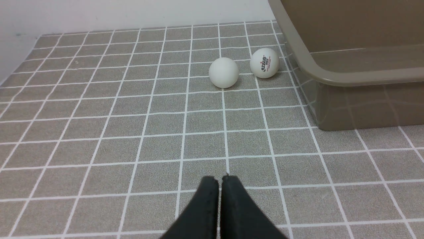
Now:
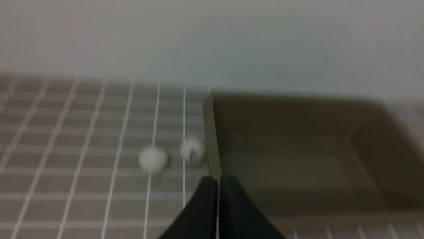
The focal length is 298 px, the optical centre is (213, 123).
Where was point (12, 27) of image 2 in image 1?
out of view
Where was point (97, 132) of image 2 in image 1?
[164, 59]
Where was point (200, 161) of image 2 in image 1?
[274, 71]
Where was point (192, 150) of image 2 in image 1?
[265, 57]
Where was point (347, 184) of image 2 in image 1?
out of view
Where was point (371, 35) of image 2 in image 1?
out of view
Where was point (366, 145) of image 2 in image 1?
out of view
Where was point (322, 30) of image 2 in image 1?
out of view
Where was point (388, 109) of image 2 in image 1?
out of view
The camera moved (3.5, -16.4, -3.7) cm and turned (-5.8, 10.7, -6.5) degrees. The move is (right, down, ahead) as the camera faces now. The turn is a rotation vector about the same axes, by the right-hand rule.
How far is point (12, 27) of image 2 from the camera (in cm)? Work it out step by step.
Same point in image 1: out of view, so can't triangulate
Estimated depth ~ 45.1 cm
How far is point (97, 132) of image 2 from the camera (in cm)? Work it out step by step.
Same point in image 1: (164, 59)
Lens distortion: small
With the camera's turn undone = (164, 59) rotated by (5.8, -10.7, 6.5) degrees = (112, 14)
Disparity in y = 14 - 132 = -118 px
Pixels from centre = 14 - 123 = -109 px
Depth = (focal length * move down - pixels from centre * move ahead) / disparity = (298 * (-16.4) - (-109) * (-3.7)) / (-118) = (-4887.2 - 403.3) / (-118) = -5290.5 / (-118) = 44.8 cm
